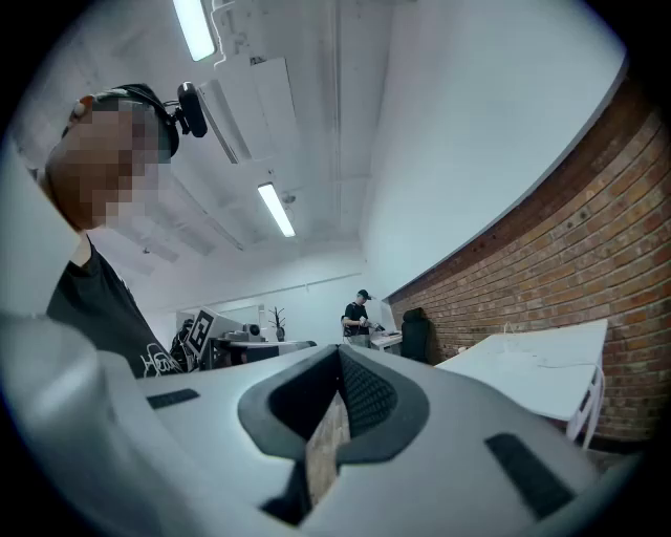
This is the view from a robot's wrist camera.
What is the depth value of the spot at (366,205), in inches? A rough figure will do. Looks like 106 in.
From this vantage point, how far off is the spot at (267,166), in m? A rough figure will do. The depth is 1.80 m.
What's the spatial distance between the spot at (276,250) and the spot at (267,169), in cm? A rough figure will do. I'd say 206 cm.
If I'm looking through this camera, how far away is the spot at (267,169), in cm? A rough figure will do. The camera is 184 cm from the spot at (267,169).
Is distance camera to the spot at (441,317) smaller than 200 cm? yes
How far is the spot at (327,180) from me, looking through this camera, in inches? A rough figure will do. 88 in or so.
